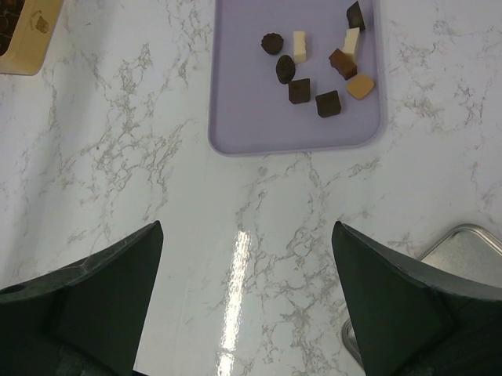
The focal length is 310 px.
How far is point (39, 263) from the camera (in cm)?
48.2
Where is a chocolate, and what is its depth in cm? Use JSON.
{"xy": [300, 48], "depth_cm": 39.1}
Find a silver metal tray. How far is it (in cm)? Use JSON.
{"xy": [471, 251], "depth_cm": 30.6}
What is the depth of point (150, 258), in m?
0.13
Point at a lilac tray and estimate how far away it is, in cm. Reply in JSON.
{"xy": [251, 117], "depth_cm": 41.3}
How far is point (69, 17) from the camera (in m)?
0.58
